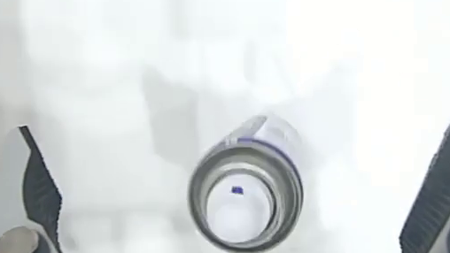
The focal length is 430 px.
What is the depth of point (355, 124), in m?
0.242
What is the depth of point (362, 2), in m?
0.237
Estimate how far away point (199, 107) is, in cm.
25.1
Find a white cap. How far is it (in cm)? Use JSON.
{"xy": [238, 208], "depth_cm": 14.0}
